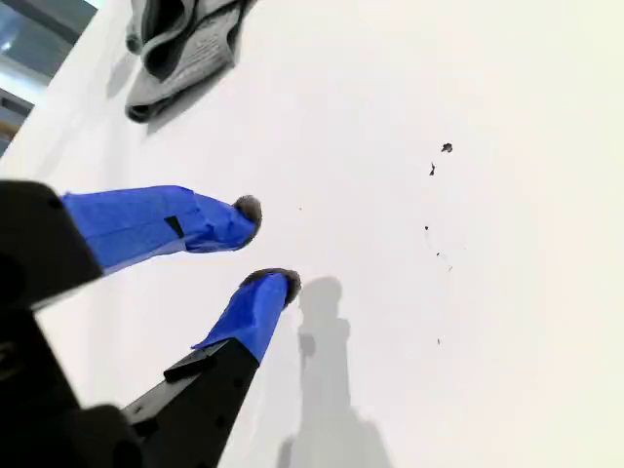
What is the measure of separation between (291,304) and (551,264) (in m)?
0.10

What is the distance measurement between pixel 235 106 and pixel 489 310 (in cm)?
19.6

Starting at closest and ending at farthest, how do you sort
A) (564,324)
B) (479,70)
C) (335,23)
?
(564,324) → (479,70) → (335,23)

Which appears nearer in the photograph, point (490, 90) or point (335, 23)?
point (490, 90)

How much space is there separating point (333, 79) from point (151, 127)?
19.3cm

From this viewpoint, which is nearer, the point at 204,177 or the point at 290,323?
the point at 290,323

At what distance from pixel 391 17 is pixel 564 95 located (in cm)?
9.4

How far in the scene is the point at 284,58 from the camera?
0.807ft

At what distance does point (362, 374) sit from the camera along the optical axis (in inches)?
5.77

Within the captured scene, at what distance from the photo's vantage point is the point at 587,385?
105 mm

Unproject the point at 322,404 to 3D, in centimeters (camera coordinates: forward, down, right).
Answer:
(15.3, 5.9, 0.2)

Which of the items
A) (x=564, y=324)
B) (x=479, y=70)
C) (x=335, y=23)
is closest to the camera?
(x=564, y=324)

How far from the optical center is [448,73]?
0.17m

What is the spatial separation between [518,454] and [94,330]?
10.11 inches

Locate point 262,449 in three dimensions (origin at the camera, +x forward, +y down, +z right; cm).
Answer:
(16.4, 8.0, -1.9)

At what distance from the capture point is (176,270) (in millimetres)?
240

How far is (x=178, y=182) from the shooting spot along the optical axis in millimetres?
281

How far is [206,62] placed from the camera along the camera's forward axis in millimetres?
294

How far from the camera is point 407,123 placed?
170 millimetres

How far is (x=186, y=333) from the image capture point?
0.704ft

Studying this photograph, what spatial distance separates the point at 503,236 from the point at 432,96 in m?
0.07

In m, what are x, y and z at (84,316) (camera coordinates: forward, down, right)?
(0.297, 0.056, -0.155)

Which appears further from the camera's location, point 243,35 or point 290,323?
point 243,35
